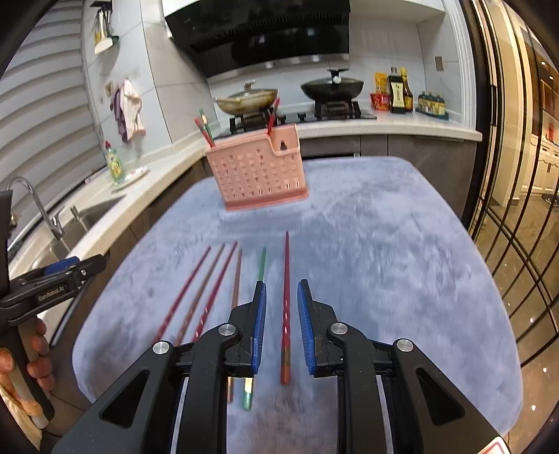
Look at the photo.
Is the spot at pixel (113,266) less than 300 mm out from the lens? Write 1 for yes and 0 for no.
0

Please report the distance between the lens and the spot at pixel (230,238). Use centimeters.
38.6 cm

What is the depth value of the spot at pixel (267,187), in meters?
0.430 m

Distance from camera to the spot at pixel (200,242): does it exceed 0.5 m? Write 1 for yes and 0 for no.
0

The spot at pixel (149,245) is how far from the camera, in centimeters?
43.6 cm

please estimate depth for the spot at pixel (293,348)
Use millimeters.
207 mm

